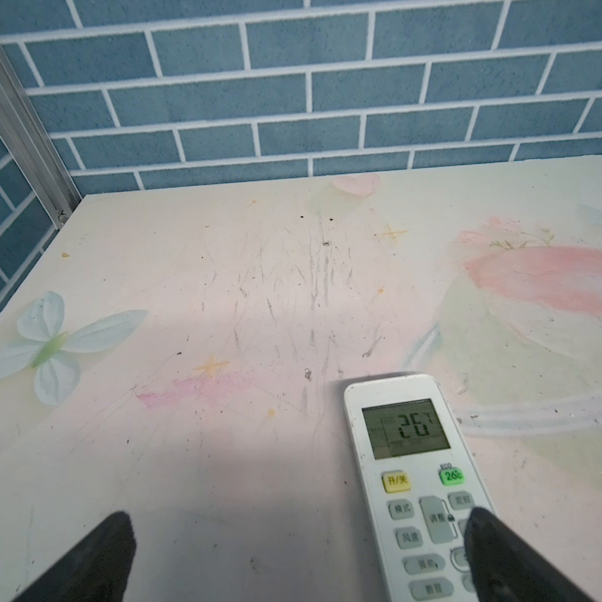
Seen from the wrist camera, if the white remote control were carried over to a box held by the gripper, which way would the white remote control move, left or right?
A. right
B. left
B
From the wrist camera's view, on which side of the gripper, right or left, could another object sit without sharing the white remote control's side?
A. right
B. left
B
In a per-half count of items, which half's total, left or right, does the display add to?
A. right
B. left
A
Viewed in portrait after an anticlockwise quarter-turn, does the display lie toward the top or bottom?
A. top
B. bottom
A
